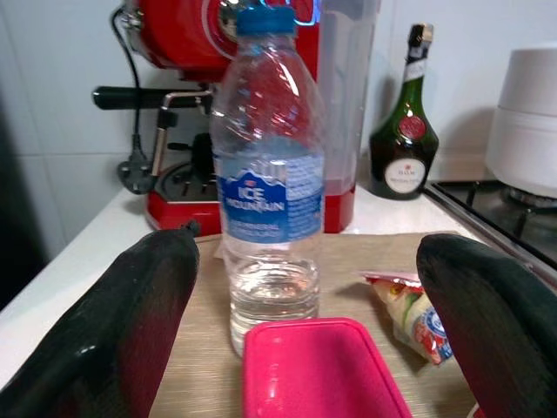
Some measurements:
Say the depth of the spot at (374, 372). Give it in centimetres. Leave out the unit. 15.7
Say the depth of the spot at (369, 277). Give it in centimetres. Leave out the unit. 29.2
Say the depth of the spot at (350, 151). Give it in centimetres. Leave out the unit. 39.9
